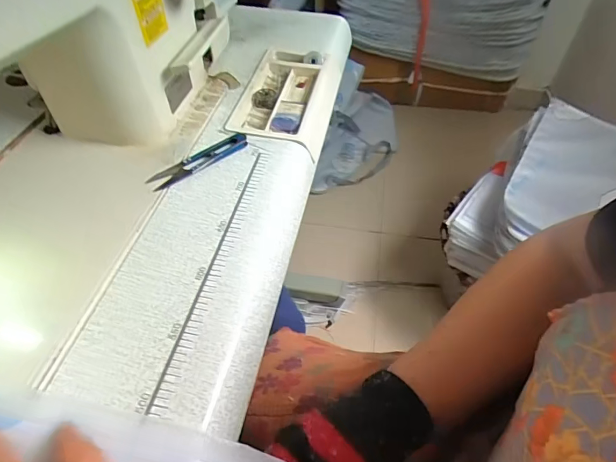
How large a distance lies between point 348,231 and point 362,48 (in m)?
0.76

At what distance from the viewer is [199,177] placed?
0.39 metres

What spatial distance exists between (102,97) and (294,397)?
0.34m

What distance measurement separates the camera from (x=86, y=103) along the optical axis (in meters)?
0.39

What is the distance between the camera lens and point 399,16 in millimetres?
1541

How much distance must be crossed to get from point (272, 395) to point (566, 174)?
2.566 feet

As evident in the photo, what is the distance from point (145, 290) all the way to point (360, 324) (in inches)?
34.78

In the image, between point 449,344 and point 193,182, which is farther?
point 193,182

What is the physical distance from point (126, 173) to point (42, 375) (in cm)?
18.3

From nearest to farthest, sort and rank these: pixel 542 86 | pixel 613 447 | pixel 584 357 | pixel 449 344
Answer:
pixel 613 447 < pixel 584 357 < pixel 449 344 < pixel 542 86

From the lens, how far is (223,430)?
260mm

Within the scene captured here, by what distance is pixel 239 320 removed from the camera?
29.8cm

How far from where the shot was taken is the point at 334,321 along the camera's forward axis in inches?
43.99

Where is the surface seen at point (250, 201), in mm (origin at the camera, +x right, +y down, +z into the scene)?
(-52, -27, 374)

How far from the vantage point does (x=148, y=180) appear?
0.38 meters

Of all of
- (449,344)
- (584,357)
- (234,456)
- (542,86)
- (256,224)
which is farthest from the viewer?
(542,86)

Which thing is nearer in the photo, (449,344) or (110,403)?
(110,403)

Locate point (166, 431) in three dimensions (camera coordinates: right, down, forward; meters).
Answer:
(-0.084, 0.119, 0.245)

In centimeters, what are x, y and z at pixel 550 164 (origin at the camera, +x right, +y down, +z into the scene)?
(51.0, -14.0, 86.7)

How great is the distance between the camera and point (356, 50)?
5.209 feet

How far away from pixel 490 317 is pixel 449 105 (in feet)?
5.70

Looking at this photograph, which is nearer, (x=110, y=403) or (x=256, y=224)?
(x=110, y=403)

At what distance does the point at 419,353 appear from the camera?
0.31m
